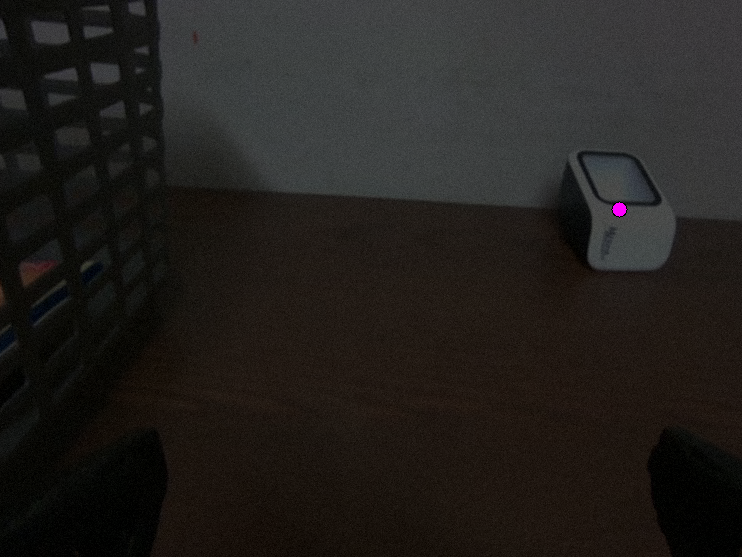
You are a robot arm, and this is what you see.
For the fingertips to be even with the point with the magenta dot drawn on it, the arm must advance 386 millimeters.
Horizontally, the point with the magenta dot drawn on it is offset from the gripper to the right.
